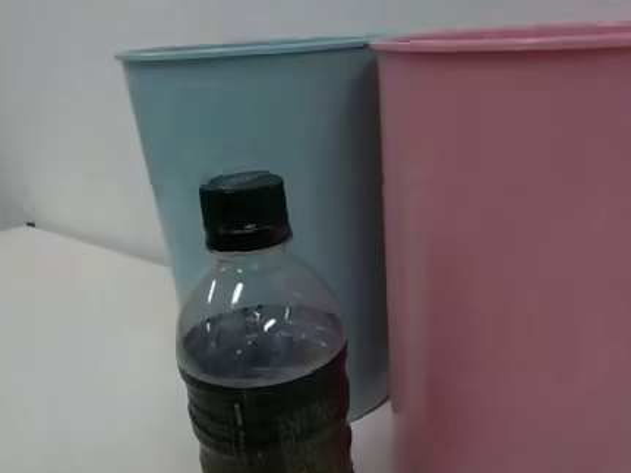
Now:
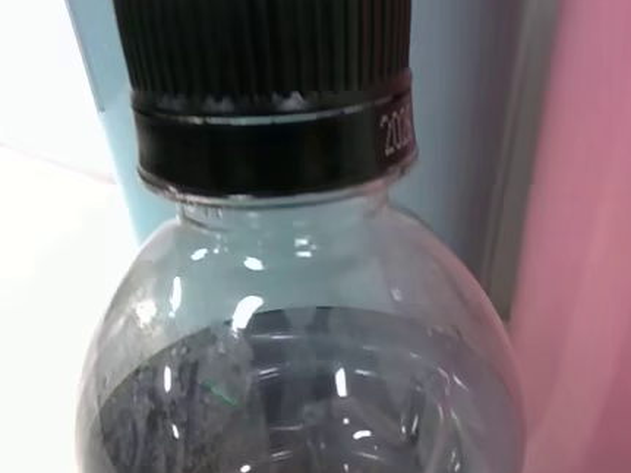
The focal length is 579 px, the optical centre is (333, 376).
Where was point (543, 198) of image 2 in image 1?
[385, 256]
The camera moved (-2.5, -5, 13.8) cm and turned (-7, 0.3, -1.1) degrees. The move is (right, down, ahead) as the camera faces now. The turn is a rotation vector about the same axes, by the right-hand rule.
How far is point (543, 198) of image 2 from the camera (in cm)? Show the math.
Same point in image 1: (385, 256)
Lens distortion: small
Without the rotation = (385, 256) rotated by (7, -0.3, 1.1) degrees = (387, 181)
Parallax in x = 387 - 543 = -156 px
Pixels from centre = 387 - 333 = 54 px
Depth = (focal length × move right - pixels from centre × move ahead) / parallax = (579 × (-2.5) - 54 × 13.8) / (-156) = (-1447.5 - 745.2) / (-156) = -2192.7 / (-156) = 14.1 cm
